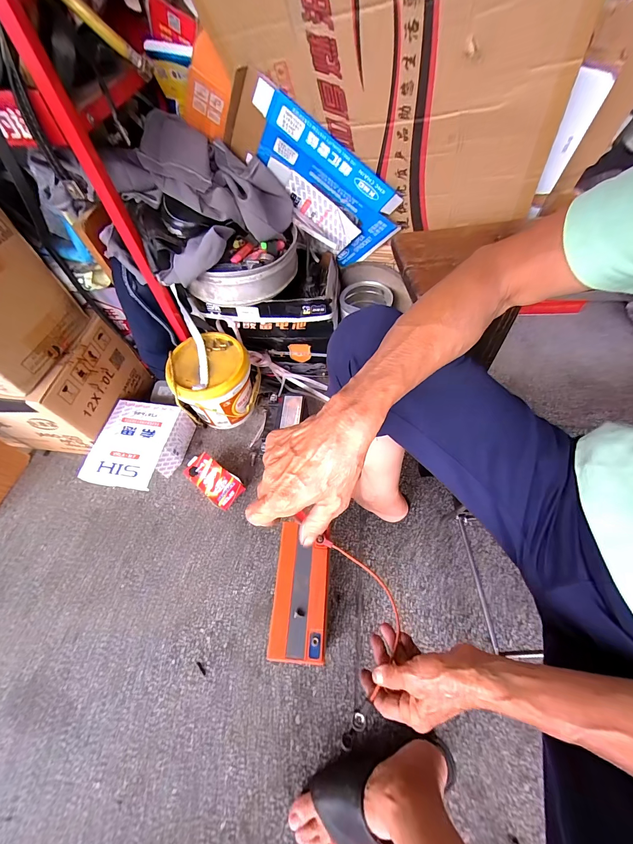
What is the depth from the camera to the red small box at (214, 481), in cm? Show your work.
Edge pixels: (191, 459), (236, 500)
True span parallel to the image plane ≈ 13.3 cm
Span in pixels = √((236 - 191)² + (500 - 459)²) = 61 px
Focal length ≈ 320 px
Distance = focal length × true span / span in pixels = 320 × 13.3 / 61 = 69.8 cm
